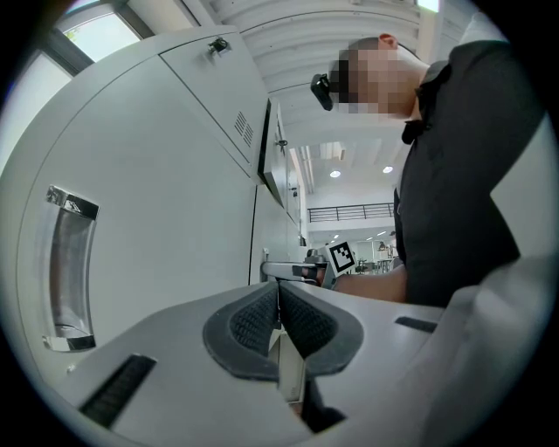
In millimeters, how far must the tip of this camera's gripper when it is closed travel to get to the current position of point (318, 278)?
165

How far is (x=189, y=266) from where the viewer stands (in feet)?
0.417

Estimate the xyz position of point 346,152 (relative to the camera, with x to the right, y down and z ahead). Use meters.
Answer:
(2.469, -2.518, 4.189)

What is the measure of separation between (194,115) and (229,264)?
22.4 centimetres

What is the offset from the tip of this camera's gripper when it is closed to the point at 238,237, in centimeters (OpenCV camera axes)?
(-7.8, -2.3, 11.7)

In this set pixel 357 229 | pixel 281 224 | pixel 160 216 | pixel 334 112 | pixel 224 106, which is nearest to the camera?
pixel 160 216

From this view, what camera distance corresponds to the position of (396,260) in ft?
7.628

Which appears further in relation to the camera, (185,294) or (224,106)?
(224,106)

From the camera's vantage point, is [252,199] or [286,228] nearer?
[252,199]

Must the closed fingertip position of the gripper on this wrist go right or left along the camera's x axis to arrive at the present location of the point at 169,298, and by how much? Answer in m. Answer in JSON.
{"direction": "left", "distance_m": 0.116}

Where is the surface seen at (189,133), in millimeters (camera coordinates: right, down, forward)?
(-112, -111, 128)

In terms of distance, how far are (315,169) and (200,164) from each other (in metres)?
5.644

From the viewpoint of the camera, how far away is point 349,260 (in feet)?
0.821

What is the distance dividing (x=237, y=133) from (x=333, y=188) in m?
6.492

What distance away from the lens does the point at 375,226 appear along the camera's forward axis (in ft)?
16.800

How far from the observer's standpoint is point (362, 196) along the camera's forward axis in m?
5.475

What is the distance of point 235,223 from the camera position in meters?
0.221

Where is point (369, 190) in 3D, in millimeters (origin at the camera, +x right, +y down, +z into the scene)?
(4286, -1429, 5397)

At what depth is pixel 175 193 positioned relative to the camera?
0.118 m

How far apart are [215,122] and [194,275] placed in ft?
0.744

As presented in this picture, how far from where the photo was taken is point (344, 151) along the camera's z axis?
4.172 metres

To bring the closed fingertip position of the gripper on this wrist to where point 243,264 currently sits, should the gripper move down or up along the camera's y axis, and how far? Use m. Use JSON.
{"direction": "down", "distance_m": 0.026}

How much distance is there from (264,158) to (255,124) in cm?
10.0

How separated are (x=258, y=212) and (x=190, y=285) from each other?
207 mm

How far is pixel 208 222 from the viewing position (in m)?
0.163

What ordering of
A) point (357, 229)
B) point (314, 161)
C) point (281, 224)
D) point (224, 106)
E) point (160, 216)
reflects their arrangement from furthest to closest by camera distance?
1. point (357, 229)
2. point (314, 161)
3. point (281, 224)
4. point (224, 106)
5. point (160, 216)
